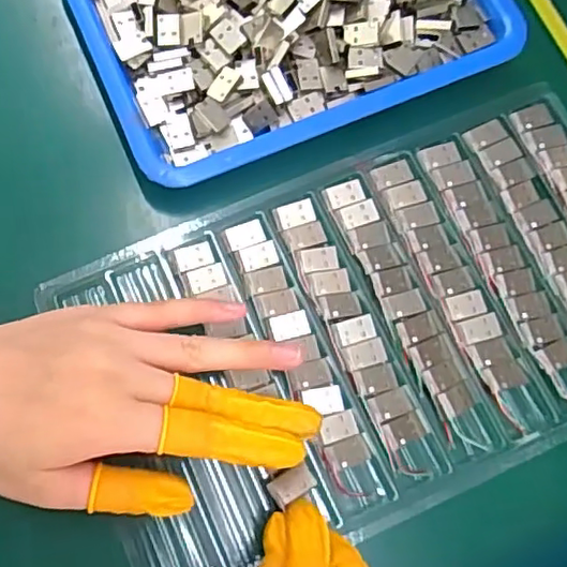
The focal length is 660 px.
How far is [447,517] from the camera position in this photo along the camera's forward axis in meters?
0.323

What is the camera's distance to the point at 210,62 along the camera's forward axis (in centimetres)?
33.9

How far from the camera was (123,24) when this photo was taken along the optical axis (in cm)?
33.4

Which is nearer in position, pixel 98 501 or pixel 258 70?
pixel 98 501

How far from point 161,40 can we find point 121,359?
17.0cm

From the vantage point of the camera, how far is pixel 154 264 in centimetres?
32.3

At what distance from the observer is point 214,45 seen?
337mm

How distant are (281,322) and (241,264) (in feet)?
0.113

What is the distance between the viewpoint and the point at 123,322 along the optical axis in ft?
0.939

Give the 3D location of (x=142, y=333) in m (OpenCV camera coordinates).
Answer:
(-0.062, 0.022, 0.282)

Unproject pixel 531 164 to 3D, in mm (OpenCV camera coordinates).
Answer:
(127, -63, 358)

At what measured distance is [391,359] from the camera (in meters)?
0.327

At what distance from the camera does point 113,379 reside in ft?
0.859

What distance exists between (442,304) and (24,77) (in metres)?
0.250

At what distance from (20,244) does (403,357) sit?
19.8 centimetres

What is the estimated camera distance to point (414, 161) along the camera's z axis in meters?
0.349

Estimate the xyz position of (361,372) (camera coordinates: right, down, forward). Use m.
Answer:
(0.036, 0.041, 0.321)

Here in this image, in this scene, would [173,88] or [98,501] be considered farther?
[173,88]

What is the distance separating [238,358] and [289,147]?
10.9cm

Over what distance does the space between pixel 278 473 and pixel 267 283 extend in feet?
0.289

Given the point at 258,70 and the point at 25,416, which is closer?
the point at 25,416
